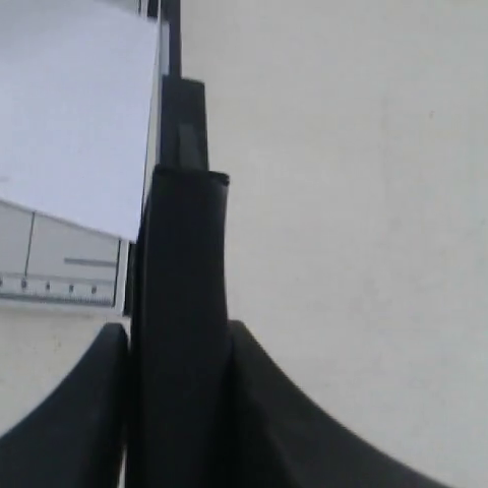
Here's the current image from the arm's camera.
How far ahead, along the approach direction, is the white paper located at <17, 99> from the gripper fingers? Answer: 5.7 inches
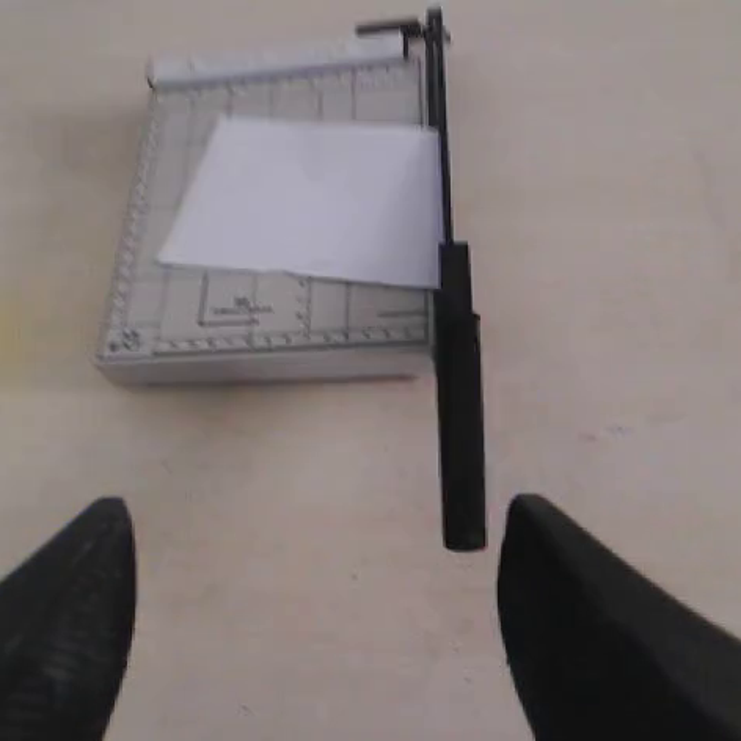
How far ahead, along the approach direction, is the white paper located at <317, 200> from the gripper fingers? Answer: 13.0 inches
